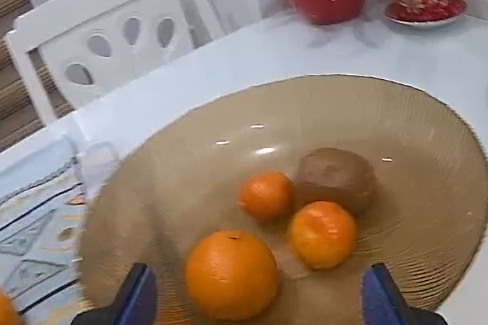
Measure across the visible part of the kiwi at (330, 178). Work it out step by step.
True span ≈ 5.8 cm
Endpoints: (296, 173), (376, 186)
Apparent span = √((376 − 296)² + (186 − 173)²) = 81 px
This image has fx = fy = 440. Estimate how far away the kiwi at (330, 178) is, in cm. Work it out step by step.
Depth = focal length × true span / apparent span = 440 × 5.8 / 81 = 31.5 cm
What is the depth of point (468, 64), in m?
0.468
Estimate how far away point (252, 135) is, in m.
0.381
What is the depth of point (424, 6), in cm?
52.6
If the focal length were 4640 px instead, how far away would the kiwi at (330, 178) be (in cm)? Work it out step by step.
Depth = focal length × true span / apparent span = 4640 × 5.8 / 81 = 332.2 cm
